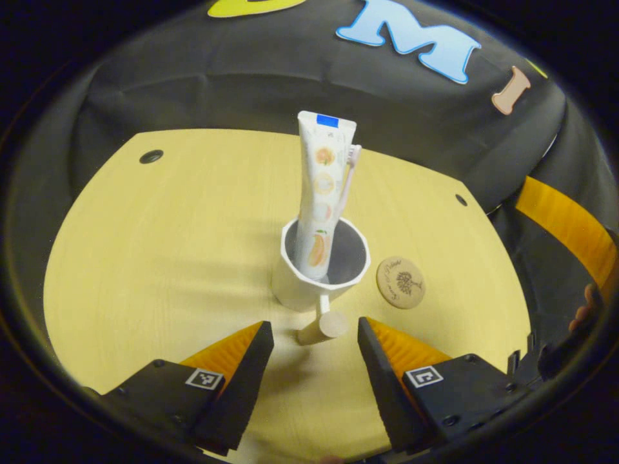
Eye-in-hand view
camera proximity the cup at (x=295, y=288) vs the coaster at (x=400, y=282): cup
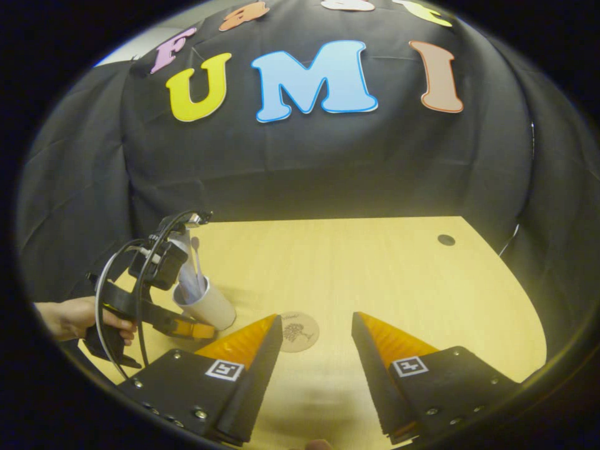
camera proximity pixel (x=377, y=228) vs the cup at (x=208, y=305): cup at (x=208, y=305)
